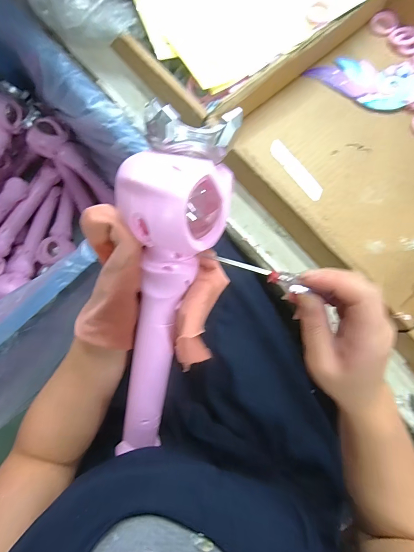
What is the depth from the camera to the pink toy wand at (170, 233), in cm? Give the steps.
Opposite edges: (166, 104), (119, 455)
Physical size parallel to the image plane ≈ 31.1 cm
Size in pixels = sqrt((166 - 119)^2 + (455 - 104)^2) = 354 px
Focal length ≈ 300 px
Depth = focal length * physical size / size in pixels = 300 * 31.1 / 354 = 26.4 cm
